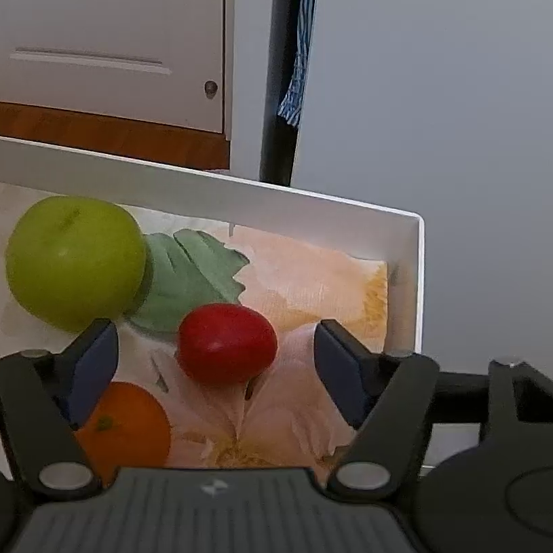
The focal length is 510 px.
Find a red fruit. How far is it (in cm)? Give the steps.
Location: (225, 344)
Opposite edges: (176, 343), (278, 348)
Size in the image = √((278 - 176)² + (348 - 343)²) = 102 px
Real size ≈ 3.6 cm
Distance from the camera = focal length · real size / size in the image = 510 · 3.6 / 102 = 18.0 cm
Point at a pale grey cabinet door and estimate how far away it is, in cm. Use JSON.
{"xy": [545, 98], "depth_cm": 20.6}
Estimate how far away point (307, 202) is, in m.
0.191
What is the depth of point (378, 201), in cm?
29.0
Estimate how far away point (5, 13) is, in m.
1.218
